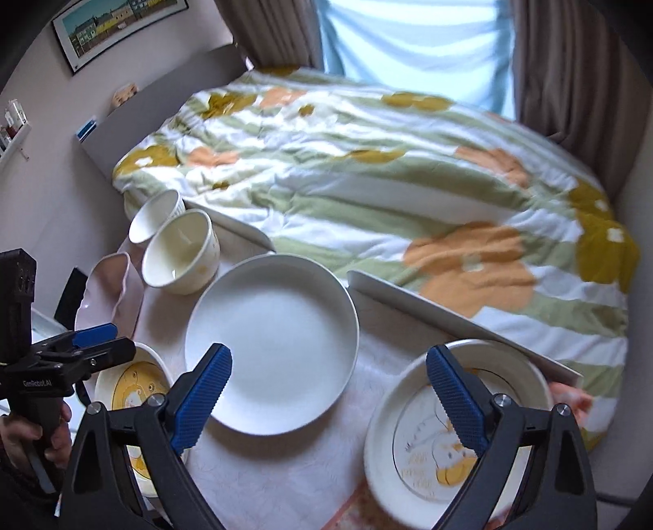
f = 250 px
<question>How far back from the lens is the point at <372, 463>? Tell me briefly.</question>
<answer>The depth is 15.3cm.</answer>
<question>Which lies at a shorter distance from the camera: the point at <438, 358> or the point at <366, 478>? Tell me briefly.</question>
<answer>Going with the point at <438, 358>.</answer>
<question>Does the flowered duvet at <388, 163> appear closer to the camera than the point at <254, 332> in this picture? (Use 'None' if it's out of view.)</question>
<answer>no</answer>
<question>Work out how far the cream bowl at <180, 253> is from the camera's viewpoint. Tell me briefly. (Use 'None' if it's out of view.)</question>
<answer>About 29.9cm.</answer>
<question>What depth would a depth sensor at the camera report for the white plate at <272, 343>? Tell me briefly. (Use 'None' if it's out of view.)</question>
<answer>Roughly 22.3cm from the viewpoint.</answer>
